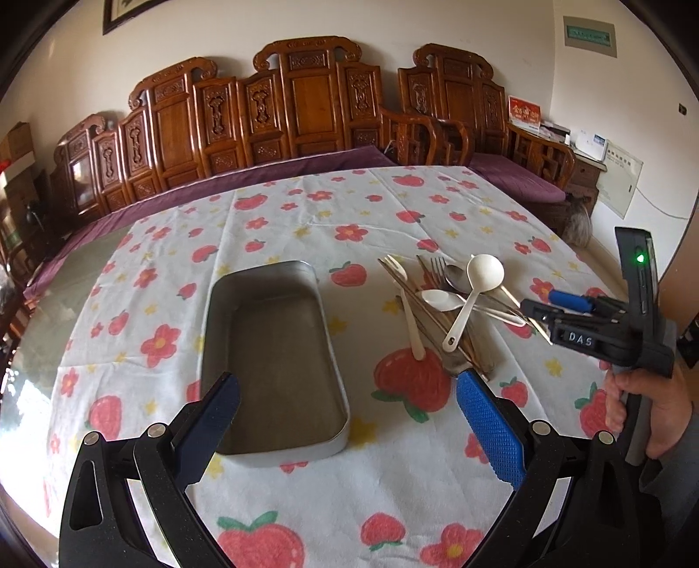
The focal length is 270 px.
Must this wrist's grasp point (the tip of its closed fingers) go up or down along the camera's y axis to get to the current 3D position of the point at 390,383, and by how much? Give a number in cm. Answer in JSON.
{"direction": "down", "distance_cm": 5.2}

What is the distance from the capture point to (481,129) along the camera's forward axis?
120.4cm

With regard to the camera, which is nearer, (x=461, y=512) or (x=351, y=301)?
(x=461, y=512)

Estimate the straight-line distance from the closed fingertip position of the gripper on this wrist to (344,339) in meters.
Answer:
0.169

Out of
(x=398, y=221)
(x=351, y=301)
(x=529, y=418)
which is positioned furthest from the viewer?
(x=398, y=221)

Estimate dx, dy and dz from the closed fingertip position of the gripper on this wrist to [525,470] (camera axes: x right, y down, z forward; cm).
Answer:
(5.1, 1.5, -7.7)

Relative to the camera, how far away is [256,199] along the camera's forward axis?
0.572 m

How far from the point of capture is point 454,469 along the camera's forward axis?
0.190 m

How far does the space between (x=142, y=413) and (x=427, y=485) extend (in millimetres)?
312

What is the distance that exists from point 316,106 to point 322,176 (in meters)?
0.733

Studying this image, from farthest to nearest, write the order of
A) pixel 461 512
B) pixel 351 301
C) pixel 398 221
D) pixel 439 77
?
pixel 439 77 > pixel 398 221 > pixel 351 301 > pixel 461 512

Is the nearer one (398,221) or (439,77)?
(398,221)

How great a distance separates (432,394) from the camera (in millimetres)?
247

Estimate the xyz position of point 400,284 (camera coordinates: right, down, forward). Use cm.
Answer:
(6.6, -1.6, 33.7)

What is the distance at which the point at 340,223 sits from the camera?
47.1 cm

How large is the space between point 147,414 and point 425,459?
0.300 m

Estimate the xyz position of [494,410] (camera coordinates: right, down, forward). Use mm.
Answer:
(52, 40, 79)

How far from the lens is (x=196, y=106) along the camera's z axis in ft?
2.966

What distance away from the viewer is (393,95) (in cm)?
110.5

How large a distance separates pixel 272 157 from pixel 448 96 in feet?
3.304

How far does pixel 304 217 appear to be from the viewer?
494 mm

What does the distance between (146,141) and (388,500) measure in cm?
163.6

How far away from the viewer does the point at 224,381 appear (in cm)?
10.0

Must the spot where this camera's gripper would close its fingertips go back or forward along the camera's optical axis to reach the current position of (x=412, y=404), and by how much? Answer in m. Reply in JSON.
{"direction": "forward", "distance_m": 0.110}

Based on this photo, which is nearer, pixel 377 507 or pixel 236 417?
pixel 377 507

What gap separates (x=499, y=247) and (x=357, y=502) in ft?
1.434

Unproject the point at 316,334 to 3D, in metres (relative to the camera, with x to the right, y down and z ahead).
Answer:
(-0.037, 0.042, 0.302)
